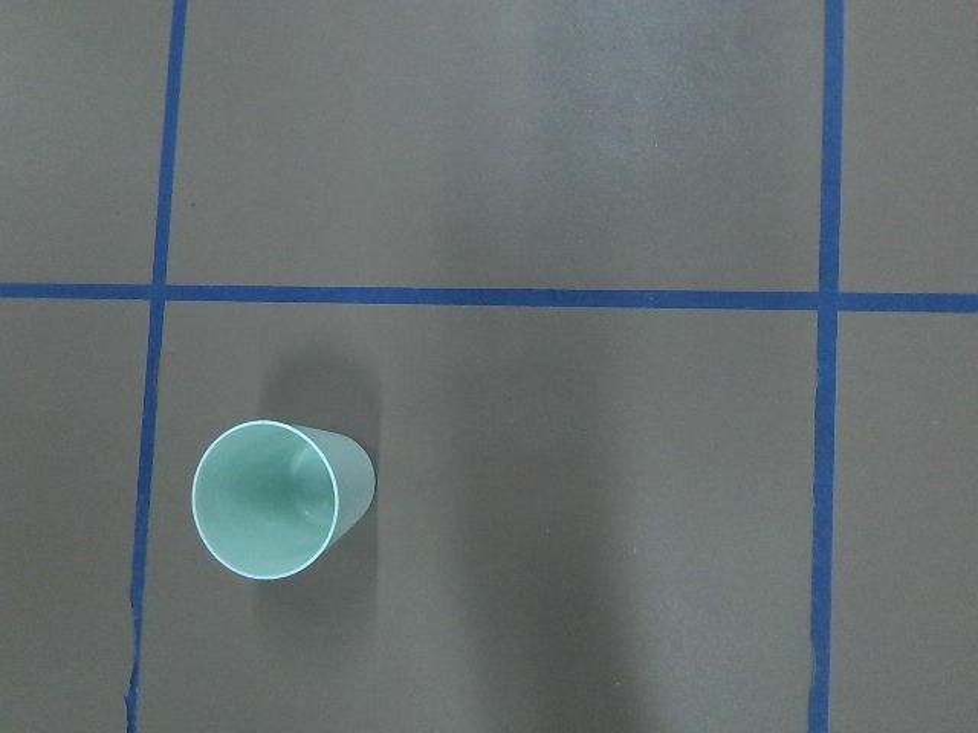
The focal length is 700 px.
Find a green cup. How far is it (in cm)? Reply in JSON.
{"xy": [280, 489], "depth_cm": 42.3}
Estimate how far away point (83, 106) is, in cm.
47.2
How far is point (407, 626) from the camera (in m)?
0.414
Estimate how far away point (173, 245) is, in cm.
45.5
